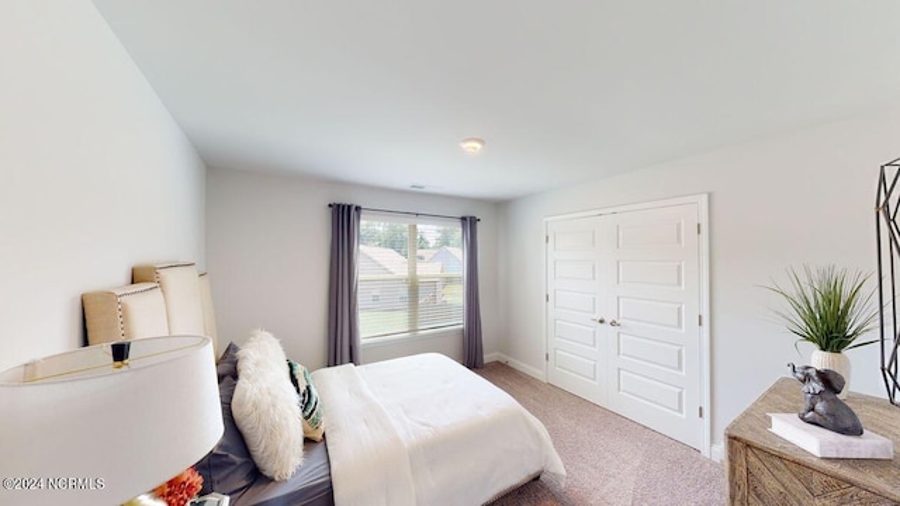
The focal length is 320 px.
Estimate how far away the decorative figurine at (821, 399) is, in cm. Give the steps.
Endpoints: (788, 364), (863, 434)
Real span ≈ 39.1 cm
Span in the image = √((863 − 788)² + (434 − 364)²) = 103 px
Depth = focal length × real span / span in the image = 320 × 39.1 / 103 = 121.5 cm
